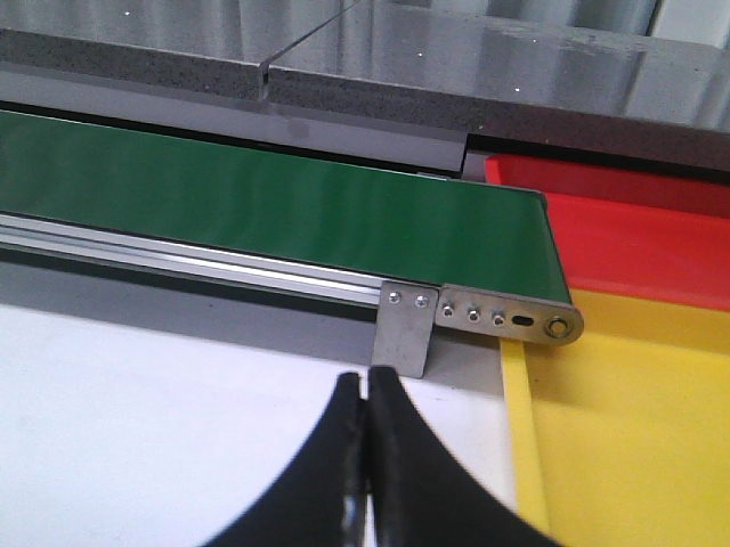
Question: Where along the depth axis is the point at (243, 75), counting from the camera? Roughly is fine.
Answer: Approximately 59 cm.

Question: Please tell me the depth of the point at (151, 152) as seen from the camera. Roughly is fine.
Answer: Approximately 43 cm.

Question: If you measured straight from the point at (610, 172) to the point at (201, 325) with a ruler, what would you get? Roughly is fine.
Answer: Approximately 45 cm.

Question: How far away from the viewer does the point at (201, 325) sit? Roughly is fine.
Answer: Approximately 38 cm.

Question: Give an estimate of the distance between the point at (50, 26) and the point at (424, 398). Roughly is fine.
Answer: Approximately 58 cm.

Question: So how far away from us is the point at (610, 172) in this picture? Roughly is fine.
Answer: Approximately 59 cm.

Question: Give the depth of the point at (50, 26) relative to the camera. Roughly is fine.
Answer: Approximately 62 cm.

